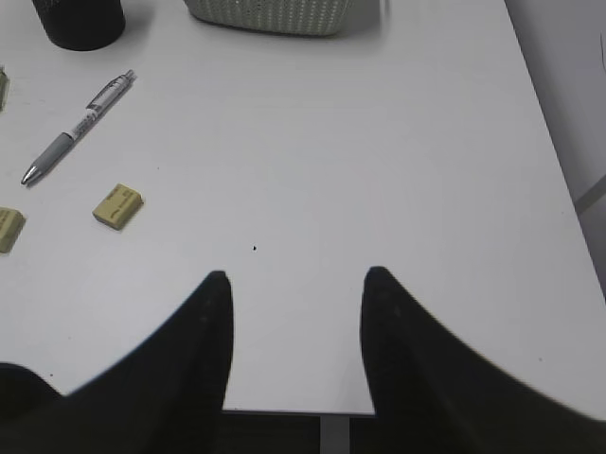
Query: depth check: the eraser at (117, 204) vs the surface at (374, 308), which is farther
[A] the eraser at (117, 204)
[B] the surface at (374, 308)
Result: A
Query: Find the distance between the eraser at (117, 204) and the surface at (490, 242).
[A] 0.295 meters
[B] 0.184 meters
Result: A
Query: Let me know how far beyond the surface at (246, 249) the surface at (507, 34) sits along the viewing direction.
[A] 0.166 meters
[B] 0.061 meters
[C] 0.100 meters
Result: A
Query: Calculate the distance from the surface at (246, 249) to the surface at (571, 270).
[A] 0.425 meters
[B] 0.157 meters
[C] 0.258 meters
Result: C
